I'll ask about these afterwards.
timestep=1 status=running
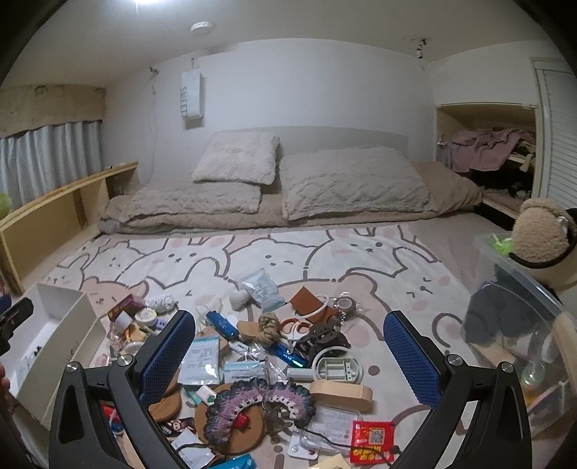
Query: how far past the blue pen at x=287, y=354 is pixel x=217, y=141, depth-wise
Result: approx. 64.5 centimetres
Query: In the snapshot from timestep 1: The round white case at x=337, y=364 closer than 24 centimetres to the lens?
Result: no
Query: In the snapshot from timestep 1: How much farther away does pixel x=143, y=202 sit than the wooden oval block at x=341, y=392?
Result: approx. 57.1 centimetres
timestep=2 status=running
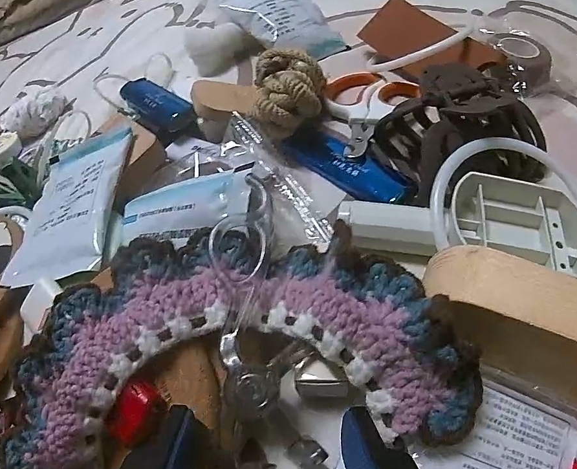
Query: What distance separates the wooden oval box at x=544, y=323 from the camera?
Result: approx. 9.2 centimetres
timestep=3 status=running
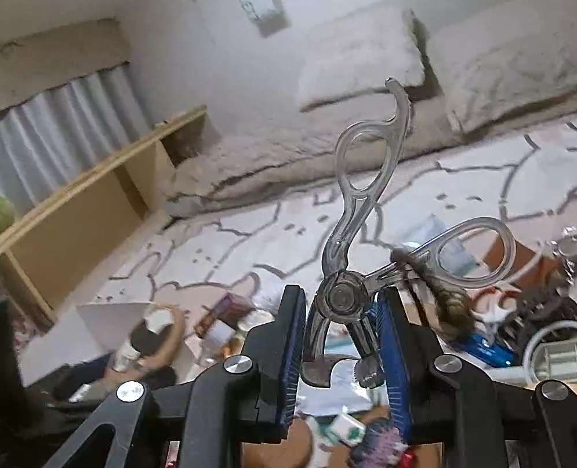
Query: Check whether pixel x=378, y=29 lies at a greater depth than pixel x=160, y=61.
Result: no
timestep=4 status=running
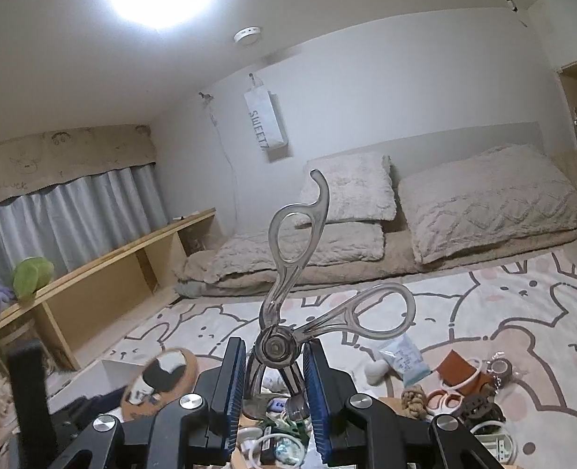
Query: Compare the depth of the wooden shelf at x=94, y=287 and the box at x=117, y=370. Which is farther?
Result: the wooden shelf
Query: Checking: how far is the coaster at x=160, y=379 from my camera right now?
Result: approx. 21.5 centimetres
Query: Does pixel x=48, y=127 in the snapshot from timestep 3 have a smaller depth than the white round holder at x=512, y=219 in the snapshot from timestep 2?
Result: no
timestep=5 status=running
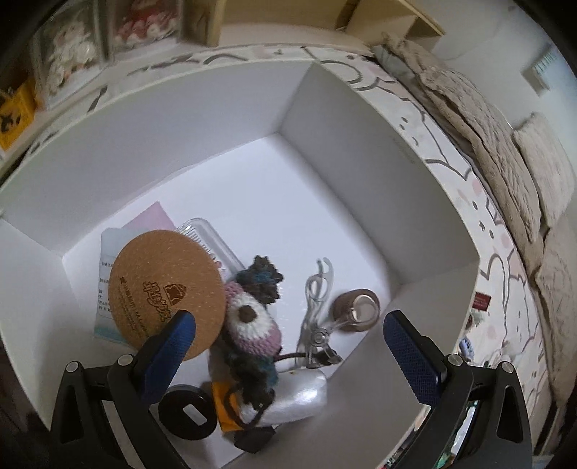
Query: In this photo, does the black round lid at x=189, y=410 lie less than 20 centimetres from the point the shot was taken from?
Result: yes
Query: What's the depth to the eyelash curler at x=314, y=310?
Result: approx. 20.4 centimetres
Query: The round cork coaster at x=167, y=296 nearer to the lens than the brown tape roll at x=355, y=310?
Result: yes
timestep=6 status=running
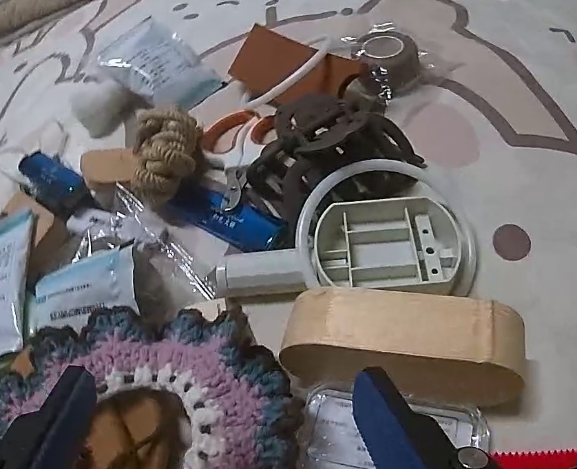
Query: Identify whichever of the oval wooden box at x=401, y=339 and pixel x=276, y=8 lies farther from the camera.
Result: pixel x=276, y=8
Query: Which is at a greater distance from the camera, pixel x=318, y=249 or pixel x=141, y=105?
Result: pixel x=141, y=105
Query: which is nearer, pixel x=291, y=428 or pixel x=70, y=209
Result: pixel x=291, y=428
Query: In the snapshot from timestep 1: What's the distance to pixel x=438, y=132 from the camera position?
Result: approx. 106.6 centimetres
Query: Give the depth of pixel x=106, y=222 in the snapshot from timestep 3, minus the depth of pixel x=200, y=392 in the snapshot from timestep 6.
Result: 111.5 centimetres
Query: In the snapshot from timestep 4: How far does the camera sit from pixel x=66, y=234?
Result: approx. 99.4 centimetres
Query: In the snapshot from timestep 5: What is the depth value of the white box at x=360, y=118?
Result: approx. 17.5 centimetres
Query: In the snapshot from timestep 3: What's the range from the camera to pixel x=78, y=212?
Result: approx. 113.8 centimetres
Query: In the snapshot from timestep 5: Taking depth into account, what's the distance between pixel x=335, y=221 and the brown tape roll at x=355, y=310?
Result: approx. 10.1 centimetres
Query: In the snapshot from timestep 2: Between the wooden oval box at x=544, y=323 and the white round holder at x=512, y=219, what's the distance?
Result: approx. 6.7 centimetres
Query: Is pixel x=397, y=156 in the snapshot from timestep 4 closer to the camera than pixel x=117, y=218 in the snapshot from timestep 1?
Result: no
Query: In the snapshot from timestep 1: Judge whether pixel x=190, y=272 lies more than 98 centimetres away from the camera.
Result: no
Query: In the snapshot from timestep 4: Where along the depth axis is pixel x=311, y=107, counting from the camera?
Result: approx. 122.5 centimetres
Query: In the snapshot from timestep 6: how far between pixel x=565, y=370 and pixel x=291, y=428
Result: approx. 11.5 centimetres
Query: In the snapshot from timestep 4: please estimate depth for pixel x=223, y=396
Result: approx. 7.3 centimetres
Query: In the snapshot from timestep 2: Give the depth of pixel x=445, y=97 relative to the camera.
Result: approx. 16.2 centimetres
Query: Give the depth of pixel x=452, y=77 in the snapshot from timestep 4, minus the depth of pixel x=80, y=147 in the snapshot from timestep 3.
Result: -25.7 centimetres
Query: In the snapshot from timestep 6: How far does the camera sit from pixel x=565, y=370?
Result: approx. 14.1 centimetres
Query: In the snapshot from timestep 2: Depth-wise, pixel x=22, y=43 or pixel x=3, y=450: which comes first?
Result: pixel x=3, y=450
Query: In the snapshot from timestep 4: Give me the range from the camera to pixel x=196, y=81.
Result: approx. 123.2 centimetres
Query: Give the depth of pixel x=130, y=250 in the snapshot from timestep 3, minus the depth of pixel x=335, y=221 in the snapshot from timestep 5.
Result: 86.3 centimetres
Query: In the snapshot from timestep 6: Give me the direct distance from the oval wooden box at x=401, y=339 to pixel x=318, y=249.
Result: approx. 6.3 centimetres
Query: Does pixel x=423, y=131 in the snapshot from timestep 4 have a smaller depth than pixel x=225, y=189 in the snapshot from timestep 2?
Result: no
